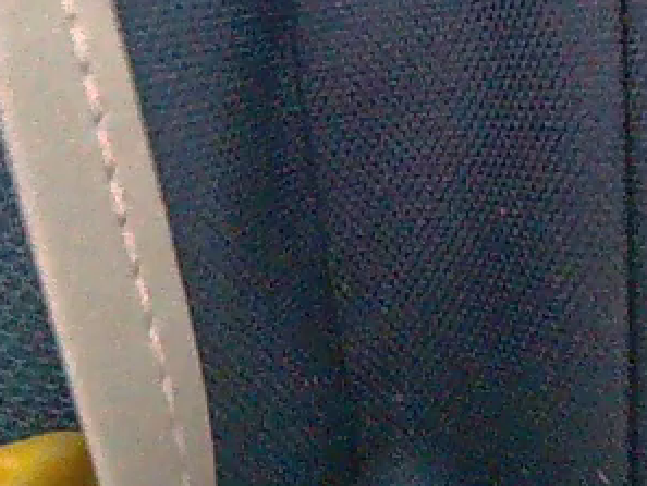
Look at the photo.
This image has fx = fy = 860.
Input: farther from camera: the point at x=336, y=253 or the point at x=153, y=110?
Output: the point at x=336, y=253
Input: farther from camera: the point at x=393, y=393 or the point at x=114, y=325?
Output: the point at x=393, y=393
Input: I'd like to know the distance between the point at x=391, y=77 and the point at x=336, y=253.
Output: approx. 2 cm
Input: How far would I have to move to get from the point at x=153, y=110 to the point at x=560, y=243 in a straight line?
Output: approx. 4 cm
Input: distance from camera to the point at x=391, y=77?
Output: approx. 8 cm
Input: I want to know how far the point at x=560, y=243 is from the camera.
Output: approx. 8 cm
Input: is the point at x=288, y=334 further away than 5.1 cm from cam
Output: yes
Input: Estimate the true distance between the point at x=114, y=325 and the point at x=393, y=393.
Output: approx. 4 cm
